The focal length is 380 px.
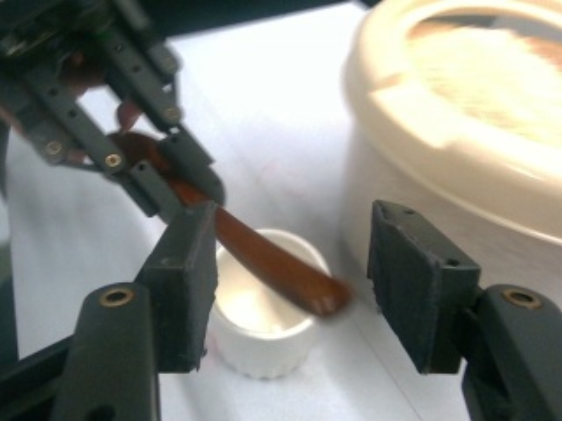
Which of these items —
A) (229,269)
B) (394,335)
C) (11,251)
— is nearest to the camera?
(229,269)

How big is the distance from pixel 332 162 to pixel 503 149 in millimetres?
215

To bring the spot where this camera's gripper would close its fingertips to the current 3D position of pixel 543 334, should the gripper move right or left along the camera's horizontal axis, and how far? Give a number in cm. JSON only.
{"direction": "right", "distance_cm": 3.9}

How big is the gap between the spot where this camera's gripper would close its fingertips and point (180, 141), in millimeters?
93

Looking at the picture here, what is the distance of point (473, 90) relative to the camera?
0.18 m

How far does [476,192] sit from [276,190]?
0.642 feet

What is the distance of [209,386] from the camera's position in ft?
0.72

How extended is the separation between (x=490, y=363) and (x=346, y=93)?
147 millimetres

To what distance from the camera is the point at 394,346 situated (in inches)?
9.54

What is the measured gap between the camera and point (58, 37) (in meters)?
0.14

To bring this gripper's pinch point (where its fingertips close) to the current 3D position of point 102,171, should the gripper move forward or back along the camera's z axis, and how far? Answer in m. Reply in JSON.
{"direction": "forward", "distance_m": 0.041}

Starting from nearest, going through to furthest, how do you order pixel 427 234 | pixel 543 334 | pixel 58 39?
pixel 543 334
pixel 427 234
pixel 58 39

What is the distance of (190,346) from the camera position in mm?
75

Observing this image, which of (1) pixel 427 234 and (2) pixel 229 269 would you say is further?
(2) pixel 229 269

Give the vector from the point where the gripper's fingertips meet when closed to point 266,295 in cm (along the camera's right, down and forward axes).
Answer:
(-1.2, 4.8, 13.9)

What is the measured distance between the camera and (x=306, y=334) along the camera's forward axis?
184 millimetres

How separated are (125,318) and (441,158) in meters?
0.12

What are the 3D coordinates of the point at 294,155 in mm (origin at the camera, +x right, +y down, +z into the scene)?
(12, -51, 353)

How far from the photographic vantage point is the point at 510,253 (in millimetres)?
167

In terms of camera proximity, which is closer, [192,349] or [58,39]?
[192,349]

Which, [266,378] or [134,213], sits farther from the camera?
[134,213]

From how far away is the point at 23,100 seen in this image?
0.456 feet

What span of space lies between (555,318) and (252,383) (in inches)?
7.41

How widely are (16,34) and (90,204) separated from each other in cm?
19.1

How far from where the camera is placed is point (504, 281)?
0.590 feet

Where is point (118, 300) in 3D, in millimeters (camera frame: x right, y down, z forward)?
(-29, 16, 67)

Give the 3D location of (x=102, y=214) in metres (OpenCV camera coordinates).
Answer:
(-0.143, 0.004, 0.296)
